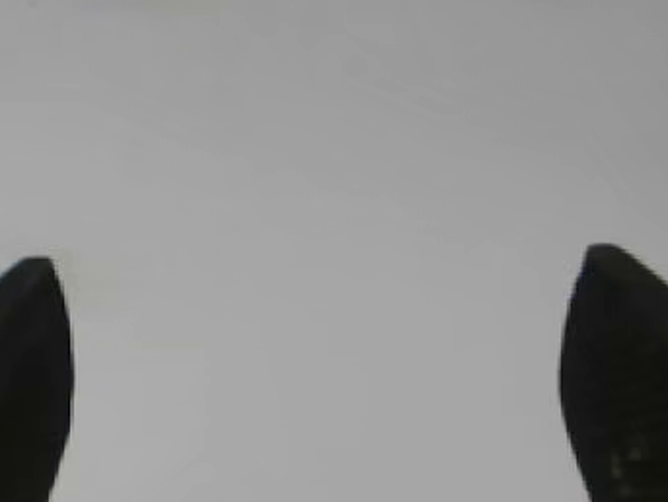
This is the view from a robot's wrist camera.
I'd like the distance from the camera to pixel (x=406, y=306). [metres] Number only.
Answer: 0.354
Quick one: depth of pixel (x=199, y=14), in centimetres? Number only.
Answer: 42.0
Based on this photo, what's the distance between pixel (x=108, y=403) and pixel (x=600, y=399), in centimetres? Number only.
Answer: 23.9
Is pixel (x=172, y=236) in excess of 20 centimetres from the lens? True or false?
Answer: True.
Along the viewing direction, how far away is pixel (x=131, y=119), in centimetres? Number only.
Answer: 38.6
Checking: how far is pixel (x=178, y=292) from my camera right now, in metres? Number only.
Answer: 0.348
